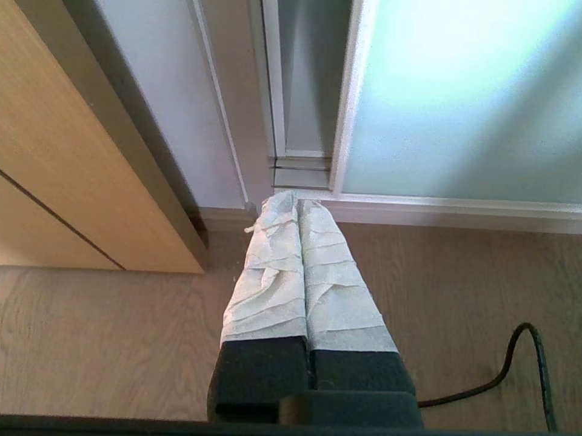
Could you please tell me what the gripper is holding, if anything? Nothing, it appears empty
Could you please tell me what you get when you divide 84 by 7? Dividing 84 by 7 gives 12.
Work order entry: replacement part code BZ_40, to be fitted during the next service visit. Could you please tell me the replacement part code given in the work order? BZ_40
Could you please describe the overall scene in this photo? The camera looks down past a gripper with two tapering fingers toward a brownish floor. Ahead are a white-framed frosted panel and a pale wall or frame, with a light wooden piece of furniture on the left. A black cable curves across the floor at the lower right.
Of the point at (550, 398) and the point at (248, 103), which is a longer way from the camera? The point at (550, 398)
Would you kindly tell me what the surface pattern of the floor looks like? A faint wood grain
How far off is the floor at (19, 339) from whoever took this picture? 0.658 m
